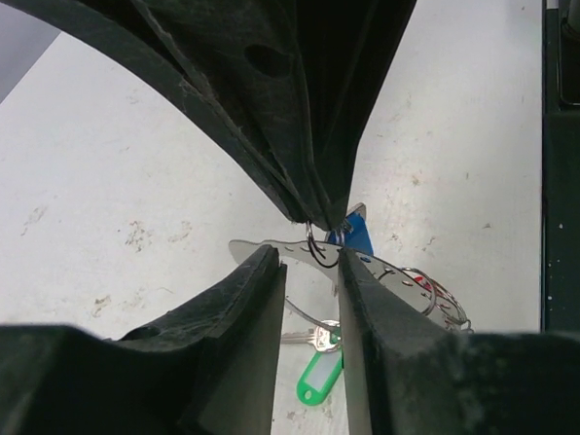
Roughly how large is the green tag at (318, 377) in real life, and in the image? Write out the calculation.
Physical size ≈ 3.9 cm
Edges: (304, 403), (333, 352)
Apparent size = √((333 - 304)² + (403 - 352)²) = 59 px
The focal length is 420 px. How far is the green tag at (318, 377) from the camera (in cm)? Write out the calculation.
Depth = focal length · physical size / apparent size = 420 · 3.9 / 59 = 27.8 cm
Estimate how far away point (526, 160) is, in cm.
35.0
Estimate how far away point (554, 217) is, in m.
0.316
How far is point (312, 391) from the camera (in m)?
0.290
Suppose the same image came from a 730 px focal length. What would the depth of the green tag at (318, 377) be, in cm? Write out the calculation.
Depth = focal length · physical size / apparent size = 730 · 3.9 / 59 = 48.3 cm
